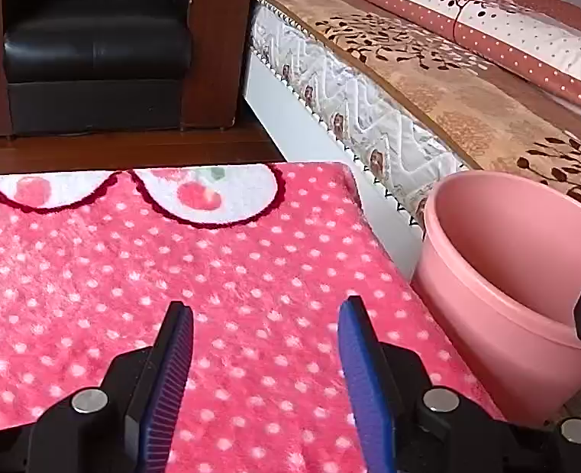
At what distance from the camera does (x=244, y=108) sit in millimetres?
1502

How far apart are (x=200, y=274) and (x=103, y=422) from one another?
239 mm

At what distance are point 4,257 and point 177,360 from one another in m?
0.247

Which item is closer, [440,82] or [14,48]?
[440,82]

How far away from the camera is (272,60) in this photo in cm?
122.5

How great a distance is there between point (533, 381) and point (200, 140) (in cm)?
129.0

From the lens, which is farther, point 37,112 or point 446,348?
point 37,112

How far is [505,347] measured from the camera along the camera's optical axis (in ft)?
0.977

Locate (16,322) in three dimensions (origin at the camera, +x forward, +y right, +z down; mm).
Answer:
(248, -165, 56)

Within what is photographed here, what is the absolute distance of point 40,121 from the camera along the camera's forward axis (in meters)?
1.247

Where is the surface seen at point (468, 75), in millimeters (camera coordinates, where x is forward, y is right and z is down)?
(758, 320, -278)

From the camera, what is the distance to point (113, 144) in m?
1.347

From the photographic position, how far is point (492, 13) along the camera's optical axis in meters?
0.821

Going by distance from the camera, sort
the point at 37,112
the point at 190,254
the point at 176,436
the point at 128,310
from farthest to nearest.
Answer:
the point at 37,112, the point at 190,254, the point at 128,310, the point at 176,436

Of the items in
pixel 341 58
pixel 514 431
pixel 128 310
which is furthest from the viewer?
pixel 341 58

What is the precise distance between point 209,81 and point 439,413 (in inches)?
56.00

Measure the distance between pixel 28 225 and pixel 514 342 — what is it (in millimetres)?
353

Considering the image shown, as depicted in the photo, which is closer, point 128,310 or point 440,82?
point 128,310

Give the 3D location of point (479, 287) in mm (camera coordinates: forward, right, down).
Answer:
(292, 125, 35)

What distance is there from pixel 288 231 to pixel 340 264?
49 mm

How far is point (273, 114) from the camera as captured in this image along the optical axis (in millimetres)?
1279

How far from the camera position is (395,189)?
78.4 centimetres

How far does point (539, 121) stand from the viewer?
63.2cm
